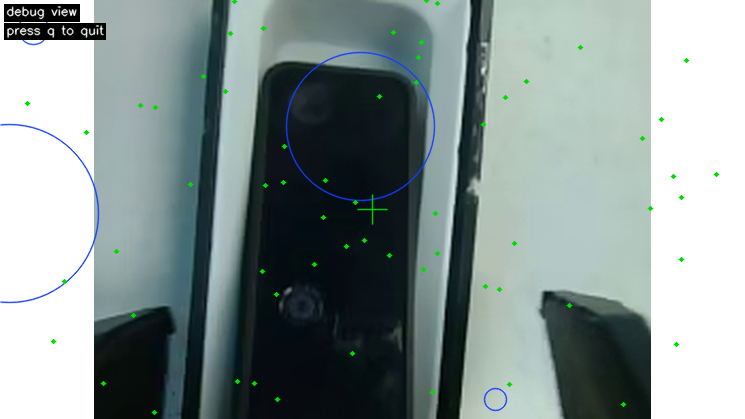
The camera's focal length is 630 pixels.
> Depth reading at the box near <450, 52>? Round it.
12 centimetres
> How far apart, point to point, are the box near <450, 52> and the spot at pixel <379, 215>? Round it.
3 centimetres
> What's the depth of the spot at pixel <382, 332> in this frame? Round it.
11 centimetres
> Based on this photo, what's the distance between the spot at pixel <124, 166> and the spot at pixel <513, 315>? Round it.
9 centimetres
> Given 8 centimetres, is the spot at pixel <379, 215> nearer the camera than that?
no
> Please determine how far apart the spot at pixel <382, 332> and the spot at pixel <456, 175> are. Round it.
3 centimetres
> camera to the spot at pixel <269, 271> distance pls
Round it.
11 centimetres
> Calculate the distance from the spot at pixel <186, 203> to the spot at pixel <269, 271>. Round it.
3 centimetres
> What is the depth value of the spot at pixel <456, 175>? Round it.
12 centimetres
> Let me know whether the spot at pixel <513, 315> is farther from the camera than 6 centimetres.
yes
